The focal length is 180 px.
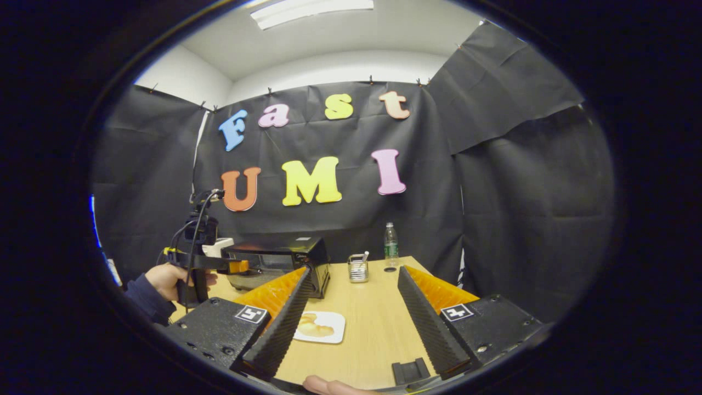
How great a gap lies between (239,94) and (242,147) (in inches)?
40.48

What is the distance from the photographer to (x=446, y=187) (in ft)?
3.04

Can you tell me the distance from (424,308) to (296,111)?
4.271ft

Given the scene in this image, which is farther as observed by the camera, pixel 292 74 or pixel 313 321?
pixel 292 74

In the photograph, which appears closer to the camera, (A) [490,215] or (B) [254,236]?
(A) [490,215]

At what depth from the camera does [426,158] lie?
971 mm

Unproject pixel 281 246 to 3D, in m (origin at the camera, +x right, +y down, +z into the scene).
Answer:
(-0.225, 0.162, 0.512)

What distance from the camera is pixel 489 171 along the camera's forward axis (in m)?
0.66

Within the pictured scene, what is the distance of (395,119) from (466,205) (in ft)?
2.49

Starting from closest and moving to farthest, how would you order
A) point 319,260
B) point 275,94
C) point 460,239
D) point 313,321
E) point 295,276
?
1. point 295,276
2. point 313,321
3. point 319,260
4. point 460,239
5. point 275,94

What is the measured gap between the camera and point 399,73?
3.524ft

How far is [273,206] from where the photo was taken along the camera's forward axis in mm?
955

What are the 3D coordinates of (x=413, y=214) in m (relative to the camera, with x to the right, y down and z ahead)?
(0.343, 0.083, 0.945)

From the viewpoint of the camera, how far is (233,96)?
4.103ft

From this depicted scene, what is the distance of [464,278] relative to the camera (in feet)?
2.82

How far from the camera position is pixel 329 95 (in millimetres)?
1048

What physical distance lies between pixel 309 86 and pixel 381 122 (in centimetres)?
66.4

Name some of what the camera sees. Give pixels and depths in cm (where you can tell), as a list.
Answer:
- white plate (337, 336)
- food (312, 327): 30.0 cm
- small holder (358, 270): 62.0 cm
